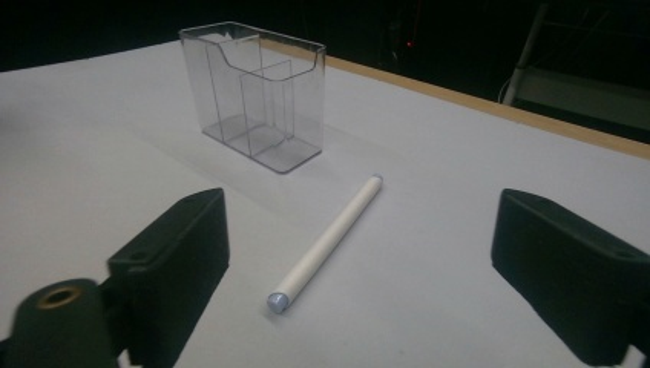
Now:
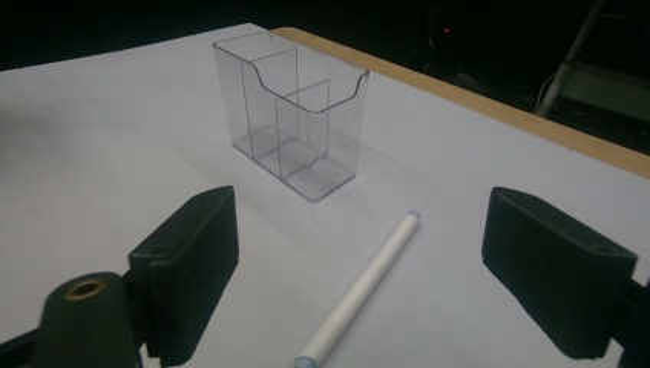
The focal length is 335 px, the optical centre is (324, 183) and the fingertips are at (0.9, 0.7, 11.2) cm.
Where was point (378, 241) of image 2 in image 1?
[344, 201]
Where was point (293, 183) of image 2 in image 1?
[262, 159]
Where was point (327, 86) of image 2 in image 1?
[289, 64]
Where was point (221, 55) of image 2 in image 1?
[188, 44]
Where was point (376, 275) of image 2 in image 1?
[343, 226]
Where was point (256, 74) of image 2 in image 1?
[221, 53]
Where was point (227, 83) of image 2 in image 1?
[194, 69]
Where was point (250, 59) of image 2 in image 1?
[215, 41]
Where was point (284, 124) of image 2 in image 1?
[252, 112]
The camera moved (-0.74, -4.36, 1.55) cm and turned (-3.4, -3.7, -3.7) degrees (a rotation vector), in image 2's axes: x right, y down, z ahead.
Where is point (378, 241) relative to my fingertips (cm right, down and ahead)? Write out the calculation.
Same point in image 1: (344, 201)
Lens distortion: small
Without the rotation = (344, 201) rotated by (3.4, 3.7, 3.7) degrees = (365, 183)
Parallax in y = 183 - 241 = -58 px
Pixels from centre = 183 - 183 = 0 px
Depth = (focal length * move down - pixels from centre * move ahead) / parallax = (335 * (-4.36) - 0 * 1.55) / (-58) = (-1460.6 - 0) / (-58) = -1460.6 / (-58) = 25.2 cm
Right of the camera = (x - centre x) * depth / focal length = (378 - 324) * 25.2 / 335 = 4.1 cm
Down from the camera = (y - centre y) * depth / focal length = (241 - 183) * 25.2 / 335 = 4.4 cm
From the fingertips = (right, down, depth) - fingertips = (4.1, 4.4, 25.2) - (0.9, 0.7, 11.2) = (3.2, 3.7, 14.0) cm
Between the fingers? no
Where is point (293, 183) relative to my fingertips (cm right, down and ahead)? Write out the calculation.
Same point in image 1: (262, 159)
Lens distortion: small
Without the rotation = (262, 159) rotated by (3.4, 3.7, 3.7) degrees = (286, 136)
Parallax in y = 136 - 183 = -47 px
Pixels from centre = 136 - 183 = -47 px
Depth = (focal length * move down - pixels from centre * move ahead) / parallax = (335 * (-4.36) - (-47) * 1.55) / (-47) = (-1460.6 - (-72.85)) / (-47) = -1387.75 / (-47) = 29.5 cm
Right of the camera = (x - centre x) * depth / focal length = (293 - 324) * 29.5 / 335 = -2.7 cm
Down from the camera = (y - centre y) * depth / focal length = (183 - 183) * 29.5 / 335 = 0.0 cm
From the fingertips = (right, down, depth) - fingertips = (-2.7, 0.0, 29.5) - (0.9, 0.7, 11.2) = (-3.6, -0.7, 18.3) cm
Between the fingers? no
